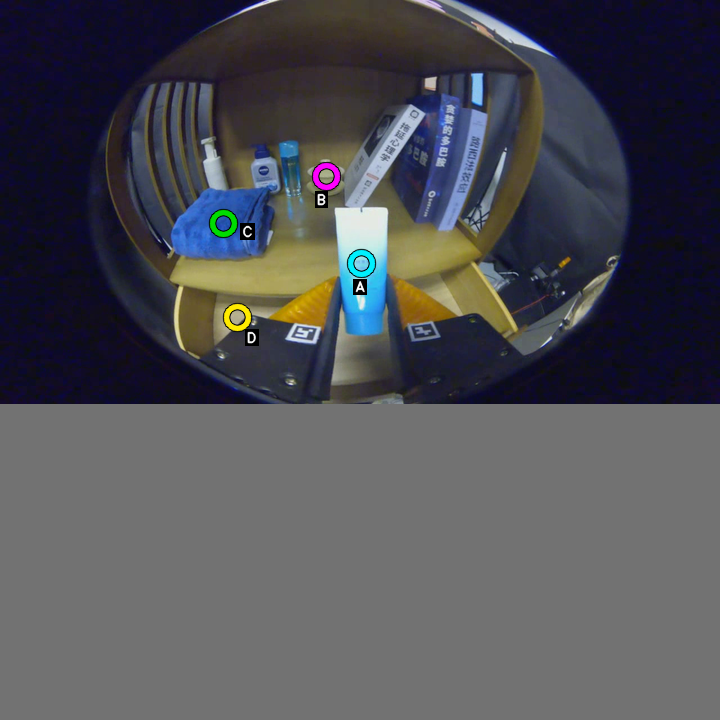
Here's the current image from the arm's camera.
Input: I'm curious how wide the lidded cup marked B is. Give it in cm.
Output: Approximately 7.7 centimeters.
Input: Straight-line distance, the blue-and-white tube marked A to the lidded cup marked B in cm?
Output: Approximately 28.4 centimeters.
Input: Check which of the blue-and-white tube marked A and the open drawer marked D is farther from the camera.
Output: The open drawer.
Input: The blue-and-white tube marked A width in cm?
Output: Approximately 3.6 centimeters.
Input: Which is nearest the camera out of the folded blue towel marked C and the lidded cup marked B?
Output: The folded blue towel.
